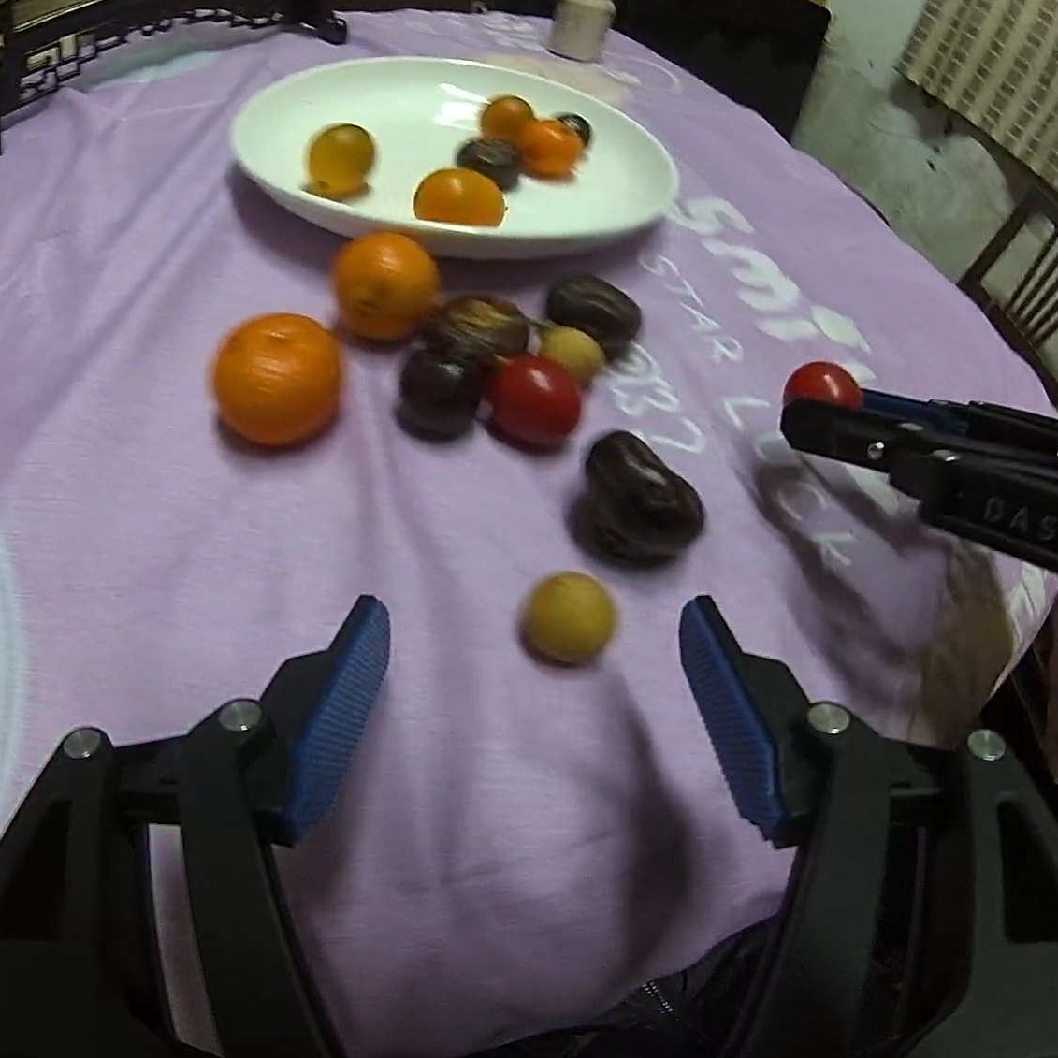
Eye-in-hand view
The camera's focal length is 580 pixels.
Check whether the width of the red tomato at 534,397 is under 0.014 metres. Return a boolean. False
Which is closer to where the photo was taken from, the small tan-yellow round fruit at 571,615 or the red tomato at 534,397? small tan-yellow round fruit
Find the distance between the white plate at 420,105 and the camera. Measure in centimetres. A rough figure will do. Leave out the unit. 35
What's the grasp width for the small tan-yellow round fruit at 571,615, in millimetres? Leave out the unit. 25
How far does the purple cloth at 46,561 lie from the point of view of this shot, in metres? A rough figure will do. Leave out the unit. 0.13
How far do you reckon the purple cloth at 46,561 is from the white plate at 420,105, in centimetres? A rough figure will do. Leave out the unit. 36
